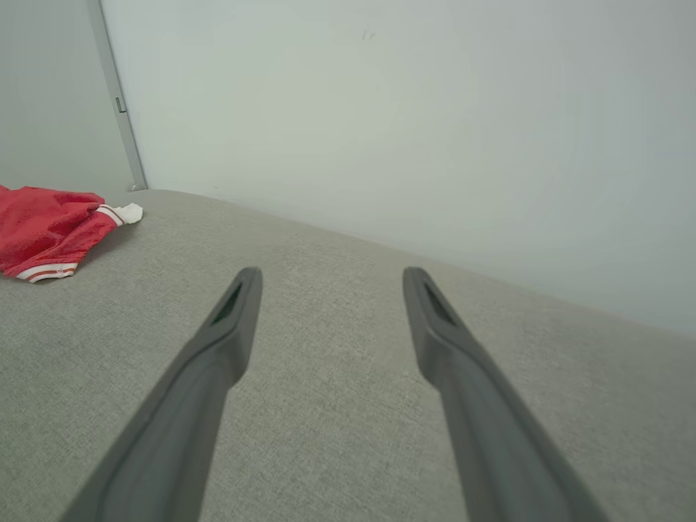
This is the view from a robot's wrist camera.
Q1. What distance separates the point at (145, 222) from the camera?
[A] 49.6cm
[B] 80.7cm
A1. A

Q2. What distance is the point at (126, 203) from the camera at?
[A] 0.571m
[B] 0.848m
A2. A

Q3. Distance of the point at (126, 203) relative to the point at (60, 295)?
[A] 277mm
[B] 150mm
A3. A

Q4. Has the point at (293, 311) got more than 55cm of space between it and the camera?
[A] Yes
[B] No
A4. B

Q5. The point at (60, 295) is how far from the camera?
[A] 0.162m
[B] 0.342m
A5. B

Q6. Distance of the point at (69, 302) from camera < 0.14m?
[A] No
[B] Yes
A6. A

